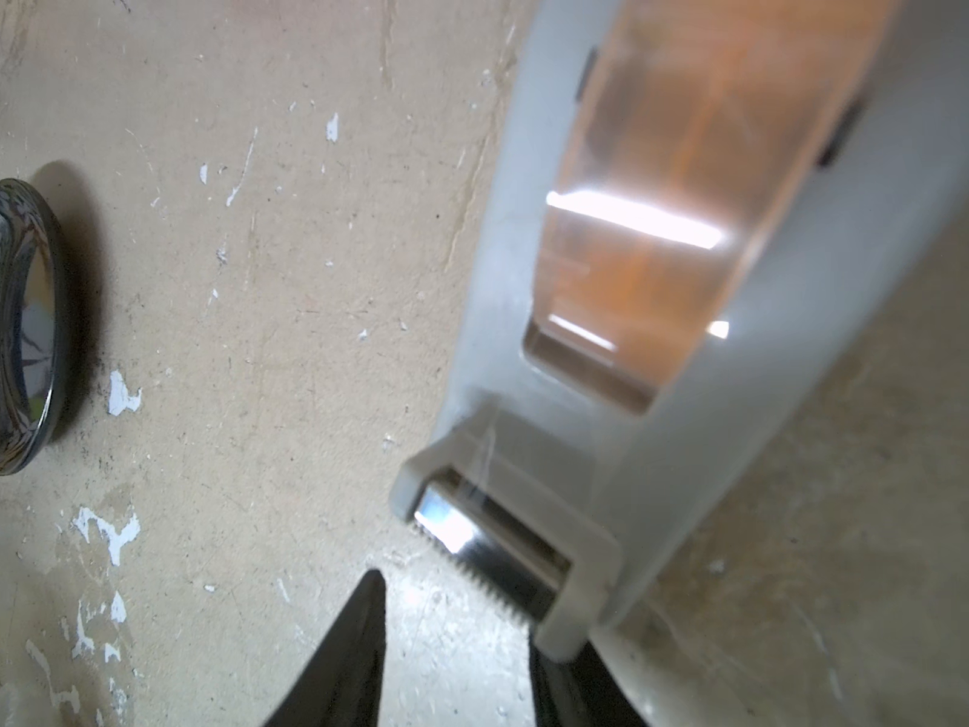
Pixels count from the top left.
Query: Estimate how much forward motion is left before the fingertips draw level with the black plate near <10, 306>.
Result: Approx. 6.3 inches
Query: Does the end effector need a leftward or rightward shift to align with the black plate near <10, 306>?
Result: Left
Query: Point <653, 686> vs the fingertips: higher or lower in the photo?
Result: Lower
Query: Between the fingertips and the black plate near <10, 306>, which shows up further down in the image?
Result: The fingertips
